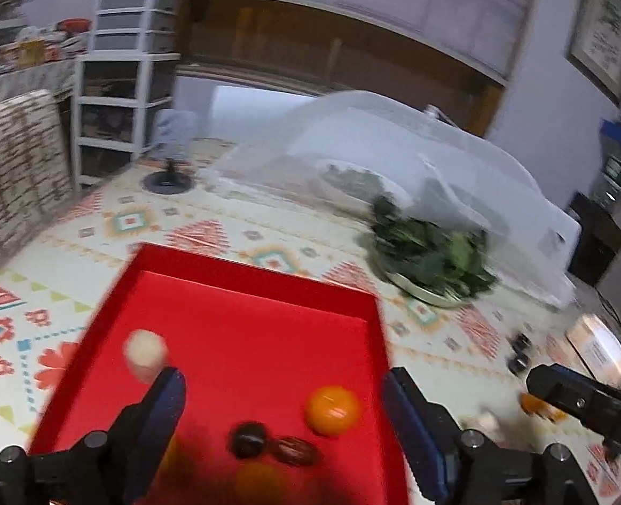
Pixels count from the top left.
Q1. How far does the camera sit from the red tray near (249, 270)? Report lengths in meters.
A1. 0.295

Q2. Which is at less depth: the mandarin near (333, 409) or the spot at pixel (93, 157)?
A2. mandarin near (333, 409)

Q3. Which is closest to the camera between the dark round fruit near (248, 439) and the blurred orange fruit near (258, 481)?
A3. blurred orange fruit

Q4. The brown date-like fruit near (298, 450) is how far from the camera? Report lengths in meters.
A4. 0.182

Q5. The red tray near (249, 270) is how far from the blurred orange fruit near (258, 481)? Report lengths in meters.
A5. 0.186

